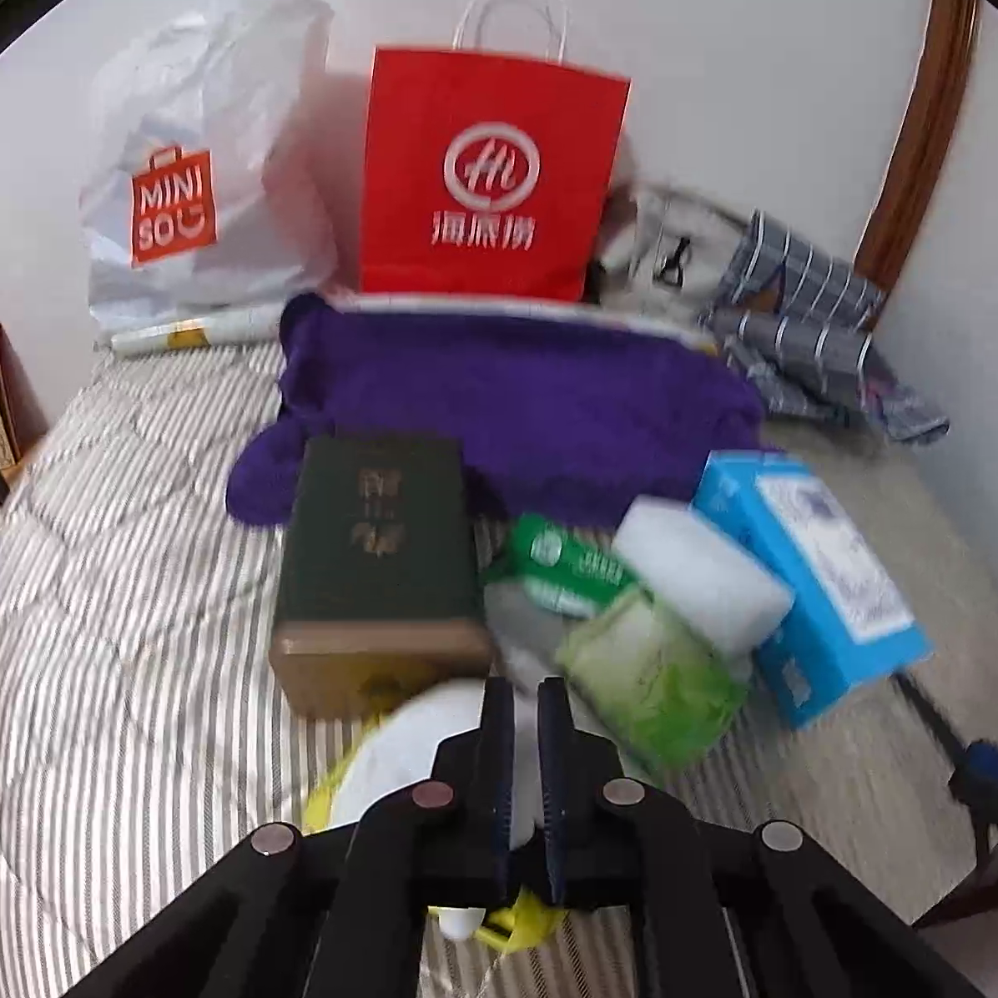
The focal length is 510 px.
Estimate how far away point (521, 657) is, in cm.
23.5
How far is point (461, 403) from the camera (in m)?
0.363
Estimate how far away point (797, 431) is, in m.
0.460
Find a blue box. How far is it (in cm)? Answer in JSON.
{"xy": [848, 632], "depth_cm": 21.2}
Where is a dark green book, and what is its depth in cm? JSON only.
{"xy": [380, 617], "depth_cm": 17.2}
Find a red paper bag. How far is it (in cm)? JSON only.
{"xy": [486, 153], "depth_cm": 34.6}
